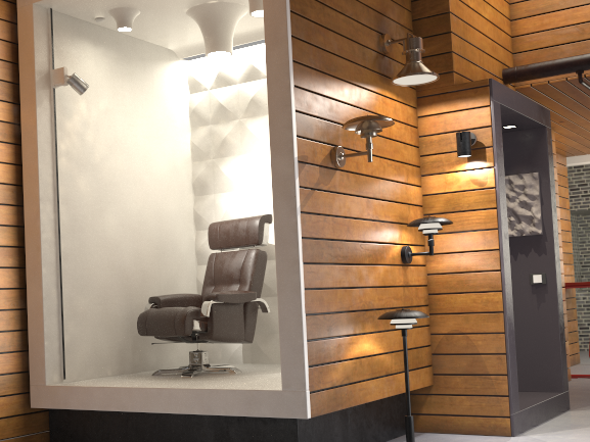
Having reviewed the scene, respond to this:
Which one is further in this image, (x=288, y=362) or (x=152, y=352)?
(x=152, y=352)

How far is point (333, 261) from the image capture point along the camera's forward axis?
5021mm

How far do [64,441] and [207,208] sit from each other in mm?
2174

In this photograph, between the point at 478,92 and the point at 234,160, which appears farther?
the point at 234,160

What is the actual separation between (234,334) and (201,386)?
0.84 metres

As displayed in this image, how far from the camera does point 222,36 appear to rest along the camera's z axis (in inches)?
240

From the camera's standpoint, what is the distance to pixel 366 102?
557 cm

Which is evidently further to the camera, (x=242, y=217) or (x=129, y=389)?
(x=242, y=217)

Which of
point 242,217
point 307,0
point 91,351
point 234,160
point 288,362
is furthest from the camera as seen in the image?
point 234,160

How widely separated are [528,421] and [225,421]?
2.20 metres

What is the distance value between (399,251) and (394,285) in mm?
239

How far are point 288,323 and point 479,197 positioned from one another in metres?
1.93

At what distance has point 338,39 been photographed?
532 centimetres

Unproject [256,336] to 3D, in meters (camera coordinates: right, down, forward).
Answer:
(-0.29, 0.87, 6.78)

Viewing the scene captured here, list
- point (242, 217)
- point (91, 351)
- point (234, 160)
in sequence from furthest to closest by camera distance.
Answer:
point (234, 160) > point (242, 217) > point (91, 351)

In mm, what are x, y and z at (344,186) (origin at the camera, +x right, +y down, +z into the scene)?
(276, -197, 5212)

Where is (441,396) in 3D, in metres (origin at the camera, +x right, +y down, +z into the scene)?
(0.97, 1.17, 6.09)

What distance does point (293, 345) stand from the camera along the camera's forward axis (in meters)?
4.68

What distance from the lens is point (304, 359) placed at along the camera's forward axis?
4.65m

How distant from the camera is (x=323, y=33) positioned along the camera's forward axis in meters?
5.15

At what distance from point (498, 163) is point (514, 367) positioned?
1.33 meters

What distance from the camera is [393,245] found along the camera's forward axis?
5.74 meters

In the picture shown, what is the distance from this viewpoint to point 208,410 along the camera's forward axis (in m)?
4.93
